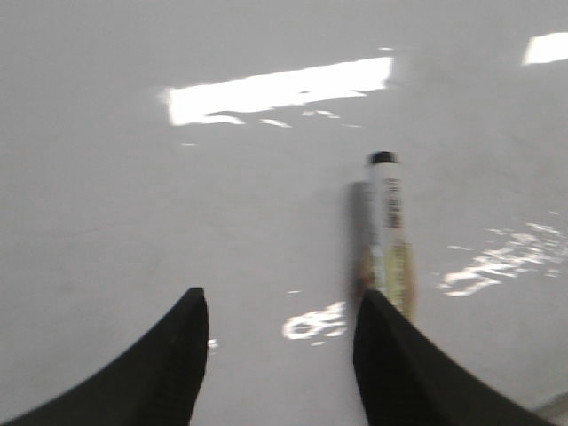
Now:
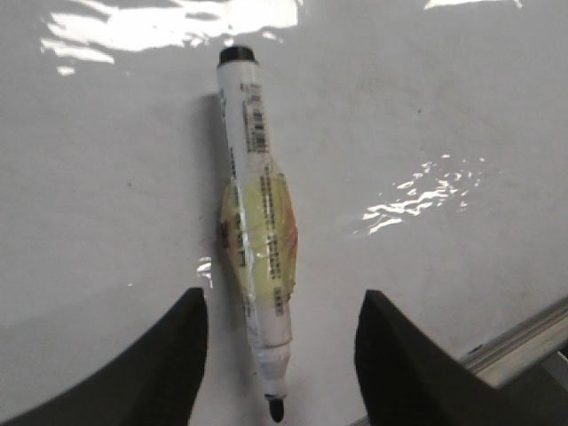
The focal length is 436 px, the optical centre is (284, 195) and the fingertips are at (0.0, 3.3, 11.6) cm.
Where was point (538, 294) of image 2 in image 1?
out of view
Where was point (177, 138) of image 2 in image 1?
[331, 214]
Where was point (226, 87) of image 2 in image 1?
[374, 181]
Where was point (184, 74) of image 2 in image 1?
[338, 168]
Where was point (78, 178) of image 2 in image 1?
[266, 242]
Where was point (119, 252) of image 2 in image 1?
[289, 295]
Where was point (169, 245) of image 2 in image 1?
[322, 292]
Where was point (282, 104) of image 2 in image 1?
[408, 188]
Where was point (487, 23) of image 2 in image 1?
out of view
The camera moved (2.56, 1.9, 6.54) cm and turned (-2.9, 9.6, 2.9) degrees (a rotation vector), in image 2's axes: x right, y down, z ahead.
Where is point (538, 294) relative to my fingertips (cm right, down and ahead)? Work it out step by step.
In image 1: out of view, so can't triangulate
Depth by eye ≈ 22.5 cm
Right of the camera ≈ 12.9 cm
Down from the camera ≈ 5.0 cm
Offset = (right, down, depth) − fingertips = (12.9, 5.0, 22.5) − (0.0, 3.3, 11.6) = (12.9, 1.7, 10.9) cm
Would closing now pinch that exact spot? no
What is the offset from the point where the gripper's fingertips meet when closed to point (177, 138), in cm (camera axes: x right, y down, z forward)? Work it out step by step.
In image 1: (331, 214)
Lens distortion: small
Corrected for the turn = (331, 214) rotated by (2.9, -9.6, -2.9) degrees = (258, 191)
Shift in x = 258 − 177 = 81 px
Pixels from centre = 258 − 284 = -26 px
Depth = (focal length × move right − pixels from centre × move ahead) / shift = (436 × 2.56 − (-26) × 6.54) / 81 = (1116.16 − (-170.04)) / 81 = 1286.2 / 81 = 15.9 cm
Right of the camera = (x − centre x) × depth / focal length = (177 − 284) × 15.9 / 436 = -3.9 cm
Down from the camera = (y − centre y) × depth / focal length = (138 − 195) × 15.9 / 436 = -2.1 cm
Offset = (right, down, depth) − fingertips = (-3.9, -2.1, 15.9) − (0.0, 3.3, 11.6) = (-3.9, -5.4, 4.3) cm
Would closing now pinch that exact spot? no
